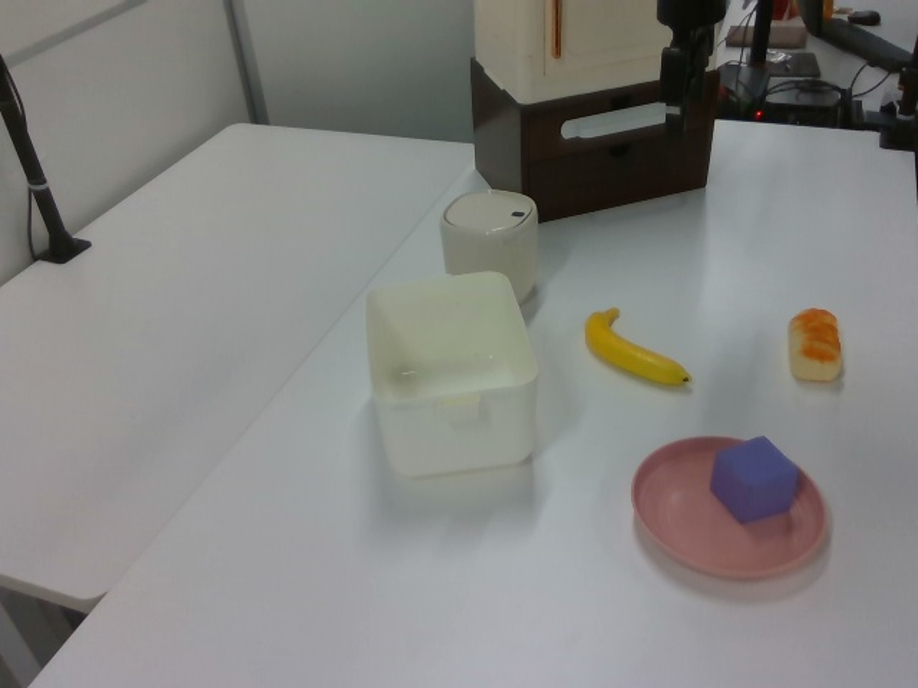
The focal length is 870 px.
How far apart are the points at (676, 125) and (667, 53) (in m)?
0.090
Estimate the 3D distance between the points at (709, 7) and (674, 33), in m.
0.043
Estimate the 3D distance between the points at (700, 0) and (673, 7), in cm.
2.9
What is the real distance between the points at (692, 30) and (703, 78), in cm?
11.9
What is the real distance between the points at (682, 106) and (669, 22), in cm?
9.4
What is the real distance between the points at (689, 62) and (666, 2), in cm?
7.2
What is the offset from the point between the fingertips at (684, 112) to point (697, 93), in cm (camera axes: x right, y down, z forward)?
2.2, -2.9, 2.4
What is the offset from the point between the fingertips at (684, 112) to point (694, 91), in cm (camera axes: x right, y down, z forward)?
1.8, -3.3, 2.3
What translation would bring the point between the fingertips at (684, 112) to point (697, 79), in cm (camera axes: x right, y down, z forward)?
1.9, -4.3, 1.3
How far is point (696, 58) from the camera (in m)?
0.977
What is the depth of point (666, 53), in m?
0.947
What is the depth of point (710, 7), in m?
0.938
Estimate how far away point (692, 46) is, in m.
0.968
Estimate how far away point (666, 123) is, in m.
1.018
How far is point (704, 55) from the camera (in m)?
1.026
